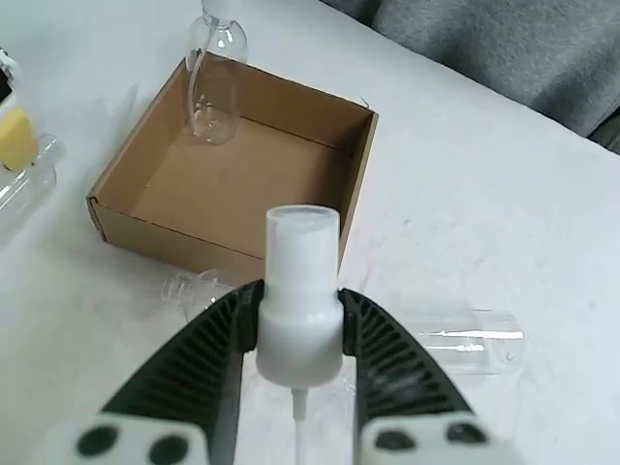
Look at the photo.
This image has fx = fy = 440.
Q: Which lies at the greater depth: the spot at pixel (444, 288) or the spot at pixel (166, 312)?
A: The spot at pixel (444, 288).
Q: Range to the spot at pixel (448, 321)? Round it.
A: Around 31 cm.
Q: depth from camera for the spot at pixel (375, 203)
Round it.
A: Around 36 cm.
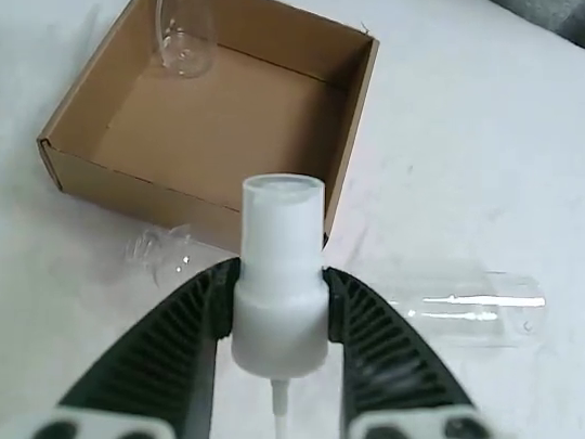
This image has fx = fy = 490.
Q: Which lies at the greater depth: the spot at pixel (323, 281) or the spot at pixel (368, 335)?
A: The spot at pixel (323, 281).
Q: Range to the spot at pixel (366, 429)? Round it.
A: Around 8 cm.
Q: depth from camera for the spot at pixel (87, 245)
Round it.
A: Around 28 cm.
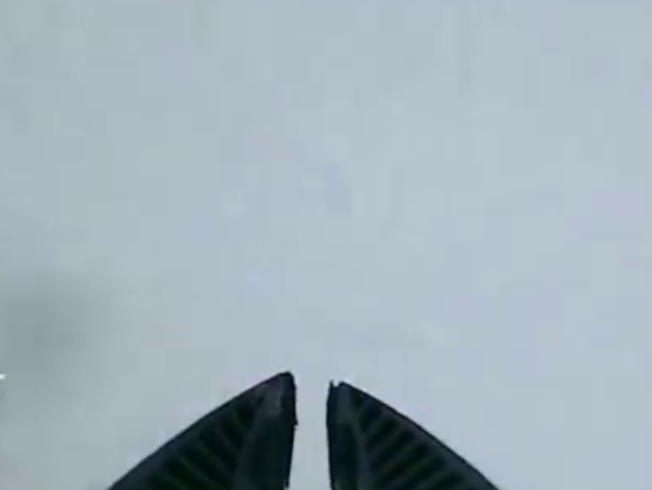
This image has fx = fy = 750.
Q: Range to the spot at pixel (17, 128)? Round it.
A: Around 18 cm.
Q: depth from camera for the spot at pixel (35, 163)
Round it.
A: Around 18 cm.
